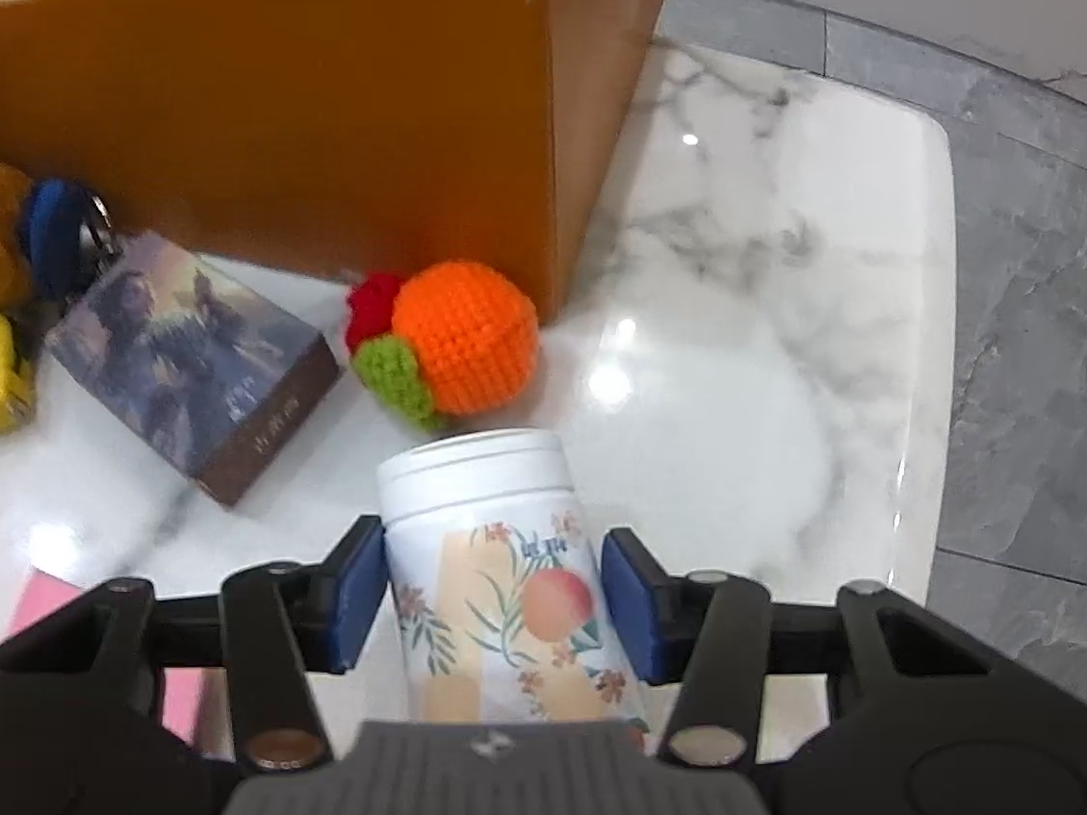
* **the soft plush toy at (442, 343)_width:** 5 centimetres
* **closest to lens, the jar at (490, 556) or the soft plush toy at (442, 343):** the jar
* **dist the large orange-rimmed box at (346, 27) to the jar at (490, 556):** 11 centimetres
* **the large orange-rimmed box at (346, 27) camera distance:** 14 centimetres
